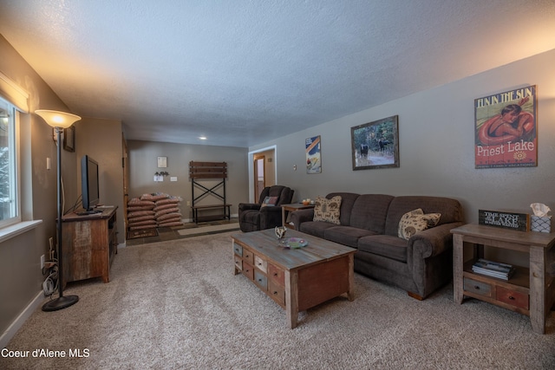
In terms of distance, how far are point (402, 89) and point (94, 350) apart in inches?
152

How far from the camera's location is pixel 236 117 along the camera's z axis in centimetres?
394

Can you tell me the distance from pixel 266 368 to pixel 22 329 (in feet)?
6.41

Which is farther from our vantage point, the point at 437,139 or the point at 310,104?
the point at 310,104

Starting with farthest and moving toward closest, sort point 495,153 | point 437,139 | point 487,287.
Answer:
point 437,139 → point 495,153 → point 487,287

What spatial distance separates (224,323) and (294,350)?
62 cm

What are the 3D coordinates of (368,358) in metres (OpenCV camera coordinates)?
(0.57, 1.10, 1.44)

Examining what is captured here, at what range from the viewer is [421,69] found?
7.59 feet

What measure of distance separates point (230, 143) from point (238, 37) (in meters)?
5.02

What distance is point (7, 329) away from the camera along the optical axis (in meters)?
1.64

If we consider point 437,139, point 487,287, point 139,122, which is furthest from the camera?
point 139,122

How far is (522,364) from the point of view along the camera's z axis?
4.50 ft

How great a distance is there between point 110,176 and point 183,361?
3545 millimetres

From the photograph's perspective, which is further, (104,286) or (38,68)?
(104,286)

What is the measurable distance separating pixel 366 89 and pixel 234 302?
111 inches

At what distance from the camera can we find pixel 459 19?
157 cm

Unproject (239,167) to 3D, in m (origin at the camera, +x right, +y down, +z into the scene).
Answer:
(-1.21, -0.56, 7.29)

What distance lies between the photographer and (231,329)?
1741 millimetres

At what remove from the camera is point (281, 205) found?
15.4 ft

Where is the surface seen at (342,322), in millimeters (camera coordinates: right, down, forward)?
(512, 1092, 1801)

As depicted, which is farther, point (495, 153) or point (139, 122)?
point (139, 122)

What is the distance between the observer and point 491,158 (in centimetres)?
235

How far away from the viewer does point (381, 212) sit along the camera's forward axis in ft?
9.98
